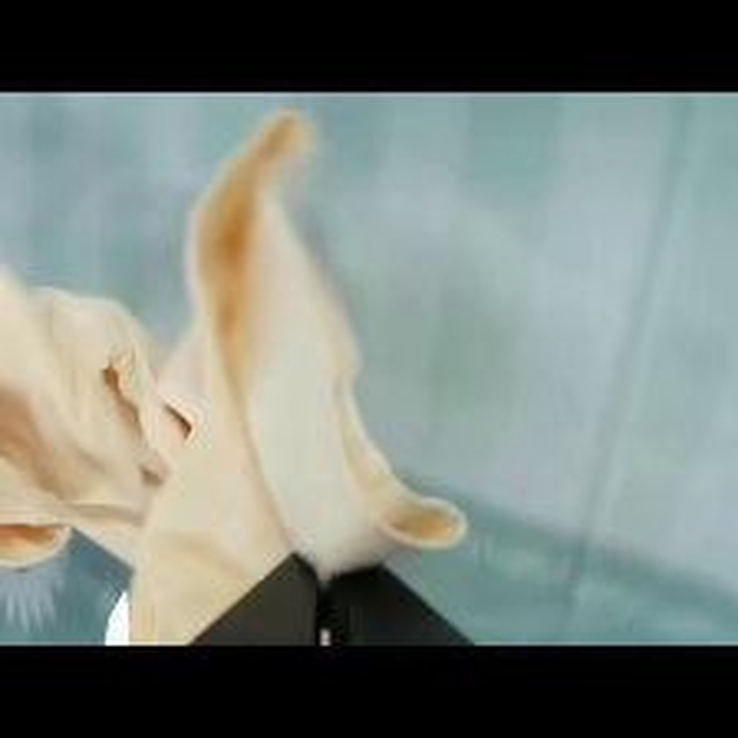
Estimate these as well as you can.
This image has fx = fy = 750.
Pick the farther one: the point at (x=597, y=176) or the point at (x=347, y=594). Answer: the point at (x=597, y=176)
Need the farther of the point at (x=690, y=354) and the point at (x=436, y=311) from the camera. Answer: the point at (x=436, y=311)
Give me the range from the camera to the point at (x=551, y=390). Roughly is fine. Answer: 30 centimetres
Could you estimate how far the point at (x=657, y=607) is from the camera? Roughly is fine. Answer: 30 centimetres
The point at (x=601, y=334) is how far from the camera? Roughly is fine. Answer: 29 centimetres
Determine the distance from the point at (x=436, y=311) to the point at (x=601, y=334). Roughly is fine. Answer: 7 centimetres
